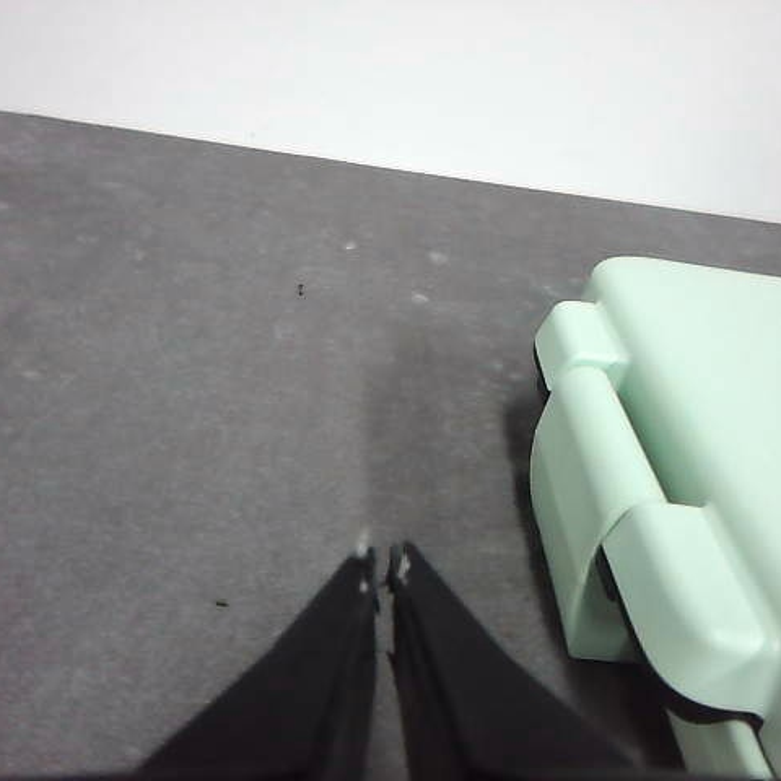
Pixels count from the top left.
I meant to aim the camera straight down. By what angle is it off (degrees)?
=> 57
